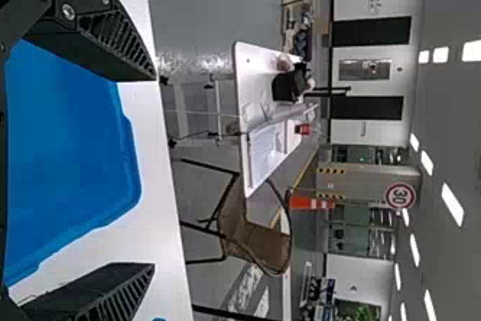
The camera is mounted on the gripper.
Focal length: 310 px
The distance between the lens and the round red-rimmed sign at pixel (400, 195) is 189.9 inches.
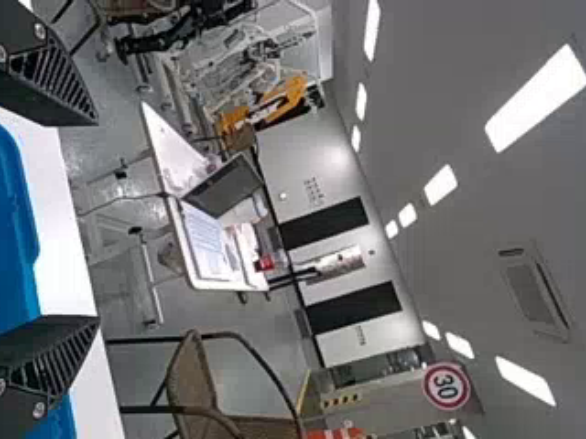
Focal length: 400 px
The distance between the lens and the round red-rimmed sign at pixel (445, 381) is 162.8 inches.
